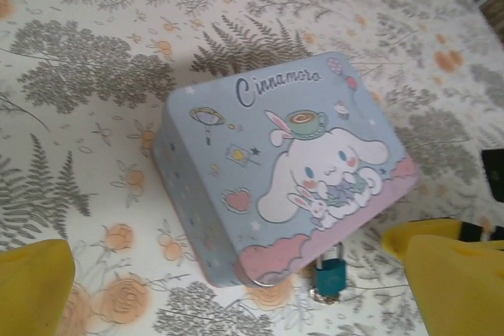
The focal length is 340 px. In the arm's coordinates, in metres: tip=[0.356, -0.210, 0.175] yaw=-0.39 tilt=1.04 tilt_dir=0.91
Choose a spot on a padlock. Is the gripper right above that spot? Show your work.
Padlock: pixel (329, 271)
Going straight down, the gripper lands at: (142, 294)
Gap right in the image ≈ 0.132 m
Gap up in the image ≈ 0.016 m
Image right, in the arm's axes = (cos(yaw), sin(yaw)) = (cos(-0.39), sin(-0.39)) = (0.925, -0.380)
Image up, in the arm's axes = (-sin(yaw), cos(yaw)) = (0.380, 0.925)
Move = gap right × image right + gap up × image up = 0.132 × (0.925, -0.380) + 0.016 × (0.380, 0.925) = (0.128, -0.035) m
Target = tip + move = (0.356, -0.210) + (0.128, -0.035) = (0.484, -0.245) m
Distance to move = √(0.128² + (-0.035)²) = 0.133 m
Lined up (within 0.02 m)? 0.133 ≥ 0.02, so no
